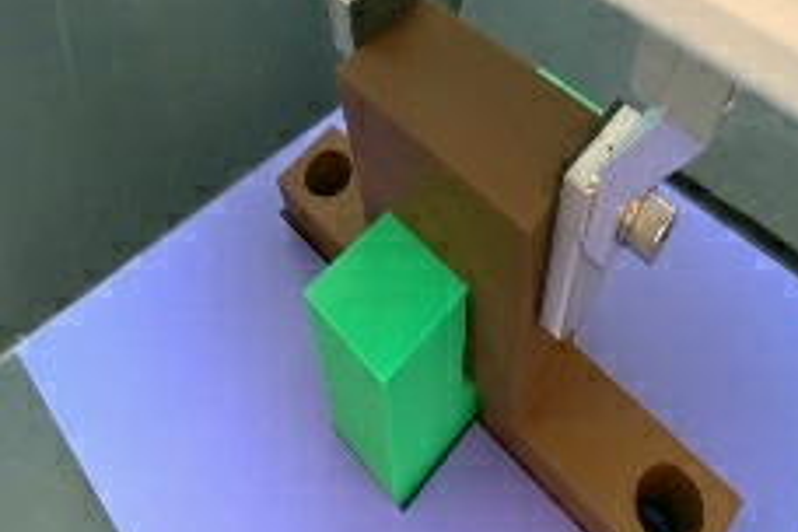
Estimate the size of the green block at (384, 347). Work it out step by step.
Physical span ≈ 6.1 cm
Endpoints: (317, 280), (463, 426)
Span in the image = √((463 - 317)² + (426 - 280)²) = 206 px
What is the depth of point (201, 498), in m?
0.17
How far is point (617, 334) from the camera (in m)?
0.20
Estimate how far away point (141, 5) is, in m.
0.26
